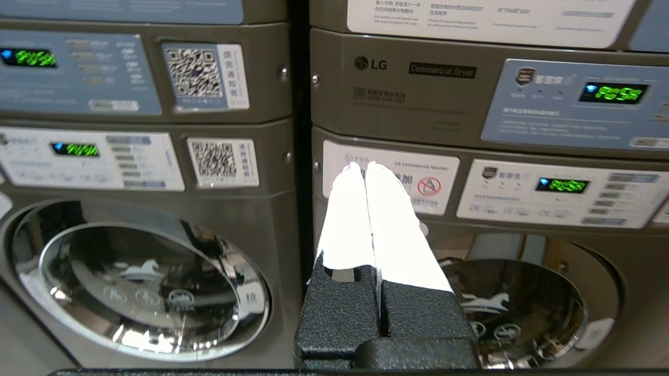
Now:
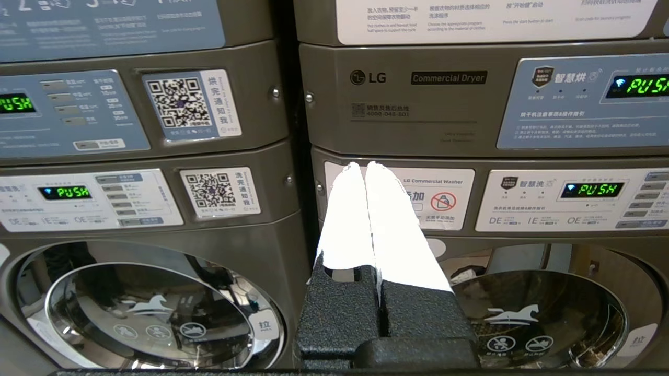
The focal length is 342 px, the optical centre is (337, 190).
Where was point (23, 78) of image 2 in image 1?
[50, 35]
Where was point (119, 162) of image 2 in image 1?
[130, 124]
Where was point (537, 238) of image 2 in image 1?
[510, 228]
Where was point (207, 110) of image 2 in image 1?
[219, 82]
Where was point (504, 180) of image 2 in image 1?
[485, 170]
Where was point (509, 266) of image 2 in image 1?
[485, 253]
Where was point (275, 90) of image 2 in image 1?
[283, 69]
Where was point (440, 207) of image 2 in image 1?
[426, 191]
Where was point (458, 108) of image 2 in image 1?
[448, 99]
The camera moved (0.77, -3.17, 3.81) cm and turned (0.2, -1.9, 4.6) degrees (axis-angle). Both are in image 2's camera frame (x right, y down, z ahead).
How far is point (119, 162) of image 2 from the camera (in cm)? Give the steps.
Match in image 1: (130, 124)
Lens distortion: small
Corrected for the turn = (130, 124) rotated by (-0.2, 1.9, -4.6) degrees = (141, 143)
Disparity in x = 141 − 119 = 22 px
Pixels from centre = 141 − 337 = -196 px
Depth = (focal length × move right − pixels from centre × move ahead) ÷ disparity = (342 × 0.77 − (-196) × 3.81) ÷ 22 = (263.34 − (-746.76)) ÷ 22 = 1010.1 ÷ 22 = 45.9 cm
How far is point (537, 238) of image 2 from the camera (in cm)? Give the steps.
Match in image 1: (510, 228)
Lens distortion: small
Corrected for the turn = (510, 228) rotated by (-0.2, 1.9, -4.6) degrees = (527, 215)
Disparity in y = 215 − 238 = -23 px
Pixels from centre = 215 − 190 = 25 px
Depth = (focal length × move down − pixels from centre × move ahead) ÷ disparity = (342 × (-3.17) − 25 × 3.81) ÷ (-23) = (-1084.14 − 95.25) ÷ (-23) = -1179.39 ÷ (-23) = 51.3 cm
